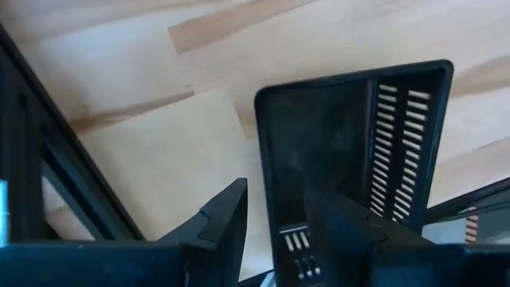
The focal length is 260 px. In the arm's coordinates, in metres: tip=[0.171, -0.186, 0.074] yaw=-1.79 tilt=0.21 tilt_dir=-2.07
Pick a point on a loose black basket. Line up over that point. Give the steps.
Loose black basket: at (350, 151)
Where the gripper would land: (246, 123)
Error right in the picture: about 0.087 m
Error up in the picture: about -0.030 m
Picture right, in the arm's axes = (cos(yaw), sin(yaw)) = (cos(-1.79), sin(-1.79)) = (-0.217, -0.976)
Picture up, in the arm's axes = (-sin(yaw), cos(yaw)) = (0.976, -0.217)
Move = error right * picture right + error up * picture up = 0.087 * (-0.217, -0.976) + (-0.030) * (0.976, -0.217) = (-0.048, -0.078) m
New position = tip + move = (0.171, -0.186) + (-0.048, -0.078) = (0.123, -0.264) m
Distance to move = sqrt((-0.048)^2 + (-0.078)^2) = 0.092 m
Already lined up (within 0.02 m)? 0.092 >= 0.02, so no
